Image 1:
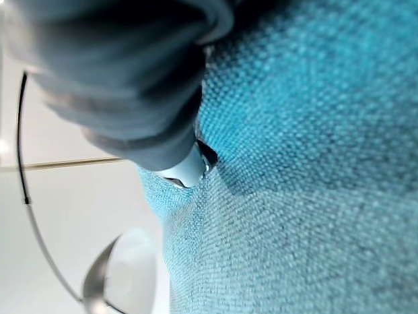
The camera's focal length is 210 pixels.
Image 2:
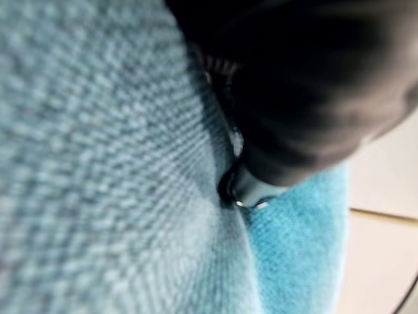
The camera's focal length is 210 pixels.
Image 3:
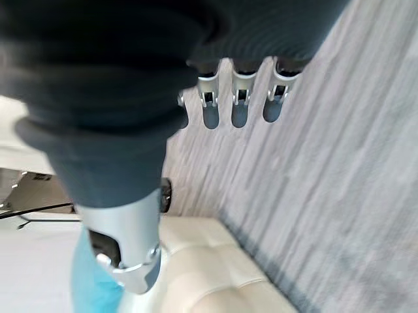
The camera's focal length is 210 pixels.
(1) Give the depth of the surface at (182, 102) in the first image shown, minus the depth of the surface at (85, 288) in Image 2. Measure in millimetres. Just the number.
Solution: 23
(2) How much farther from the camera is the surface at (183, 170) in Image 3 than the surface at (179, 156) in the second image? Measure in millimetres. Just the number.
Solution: 1386
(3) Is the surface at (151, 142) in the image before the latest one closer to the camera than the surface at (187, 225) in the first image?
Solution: yes
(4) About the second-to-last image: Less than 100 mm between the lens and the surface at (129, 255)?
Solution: yes
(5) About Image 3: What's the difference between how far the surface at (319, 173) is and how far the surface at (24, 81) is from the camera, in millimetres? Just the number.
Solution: 628
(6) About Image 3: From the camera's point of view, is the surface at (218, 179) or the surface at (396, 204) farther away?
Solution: surface at (218, 179)
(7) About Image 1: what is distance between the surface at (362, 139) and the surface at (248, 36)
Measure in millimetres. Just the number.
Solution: 48
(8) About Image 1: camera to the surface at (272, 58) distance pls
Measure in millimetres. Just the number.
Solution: 68
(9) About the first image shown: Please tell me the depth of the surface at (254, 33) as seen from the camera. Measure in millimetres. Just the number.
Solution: 68
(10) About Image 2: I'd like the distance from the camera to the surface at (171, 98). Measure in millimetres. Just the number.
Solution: 65
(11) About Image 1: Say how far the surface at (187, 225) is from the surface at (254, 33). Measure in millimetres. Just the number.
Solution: 99
